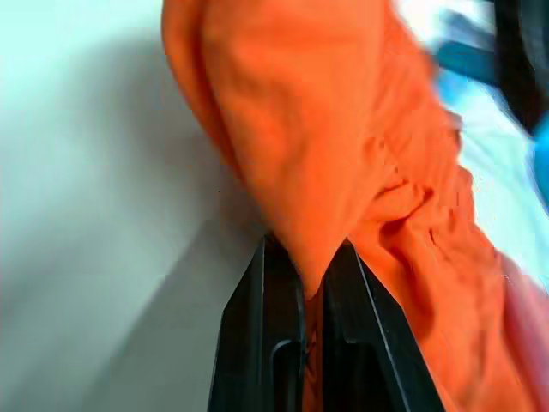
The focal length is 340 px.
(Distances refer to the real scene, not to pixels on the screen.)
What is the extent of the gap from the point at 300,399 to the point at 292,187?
4.0cm

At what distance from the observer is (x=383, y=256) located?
117mm

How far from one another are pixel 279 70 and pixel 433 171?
0.344ft

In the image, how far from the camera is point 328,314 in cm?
6.4

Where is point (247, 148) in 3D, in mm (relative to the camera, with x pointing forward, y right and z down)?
(64, -4, -11)

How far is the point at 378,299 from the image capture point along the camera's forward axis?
0.07 metres

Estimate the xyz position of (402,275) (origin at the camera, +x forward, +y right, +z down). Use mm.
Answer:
(118, 46, 24)

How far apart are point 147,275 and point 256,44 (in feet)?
0.20

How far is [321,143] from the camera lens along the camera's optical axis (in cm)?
6.5

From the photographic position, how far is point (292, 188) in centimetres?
6.4

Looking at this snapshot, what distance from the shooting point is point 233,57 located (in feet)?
0.21

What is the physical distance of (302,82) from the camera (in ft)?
0.22

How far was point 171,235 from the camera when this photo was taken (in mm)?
96

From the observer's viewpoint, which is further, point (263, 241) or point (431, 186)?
point (431, 186)

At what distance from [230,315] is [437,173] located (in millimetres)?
119

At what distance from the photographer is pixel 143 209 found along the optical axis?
0.314ft

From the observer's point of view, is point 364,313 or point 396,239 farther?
point 396,239

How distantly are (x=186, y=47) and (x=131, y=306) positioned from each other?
61 mm

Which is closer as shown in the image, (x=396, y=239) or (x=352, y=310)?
(x=352, y=310)

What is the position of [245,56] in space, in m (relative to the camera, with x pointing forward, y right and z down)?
(0.064, -0.005, -0.028)
